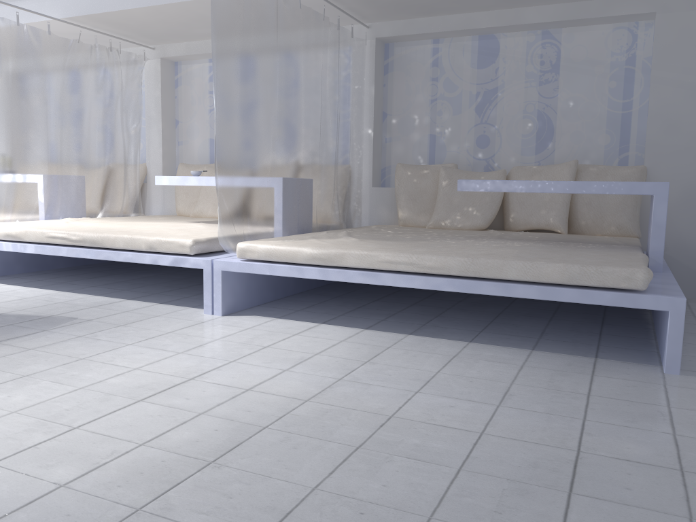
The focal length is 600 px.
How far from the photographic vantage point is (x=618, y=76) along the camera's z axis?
14.1 ft

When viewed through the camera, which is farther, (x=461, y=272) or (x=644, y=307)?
(x=461, y=272)

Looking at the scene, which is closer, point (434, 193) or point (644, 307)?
point (644, 307)

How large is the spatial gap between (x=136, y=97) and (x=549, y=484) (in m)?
5.21

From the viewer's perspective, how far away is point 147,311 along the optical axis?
3286 millimetres

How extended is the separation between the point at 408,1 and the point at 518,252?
230cm

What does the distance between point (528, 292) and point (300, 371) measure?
101 centimetres

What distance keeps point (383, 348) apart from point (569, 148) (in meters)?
2.67

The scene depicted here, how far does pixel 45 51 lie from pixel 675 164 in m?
4.67

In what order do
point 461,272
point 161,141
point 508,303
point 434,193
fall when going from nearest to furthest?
point 461,272 < point 508,303 < point 434,193 < point 161,141

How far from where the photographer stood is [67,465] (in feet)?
4.86

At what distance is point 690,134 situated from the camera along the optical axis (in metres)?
3.97

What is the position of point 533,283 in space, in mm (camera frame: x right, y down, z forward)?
(800, 95, 2593)

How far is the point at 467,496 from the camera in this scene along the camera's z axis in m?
1.37

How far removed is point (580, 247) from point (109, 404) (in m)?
2.42

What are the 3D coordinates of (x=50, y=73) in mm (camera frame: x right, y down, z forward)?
(-2327, -1471, 4717)

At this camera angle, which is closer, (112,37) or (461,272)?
(461,272)

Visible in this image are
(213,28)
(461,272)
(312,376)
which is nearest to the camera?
(312,376)

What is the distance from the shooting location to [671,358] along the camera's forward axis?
2.32 metres

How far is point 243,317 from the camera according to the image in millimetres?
3197

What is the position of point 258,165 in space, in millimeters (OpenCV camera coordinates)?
(-518, -554, 3495)

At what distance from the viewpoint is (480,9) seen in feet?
14.4

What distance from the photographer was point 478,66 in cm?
469
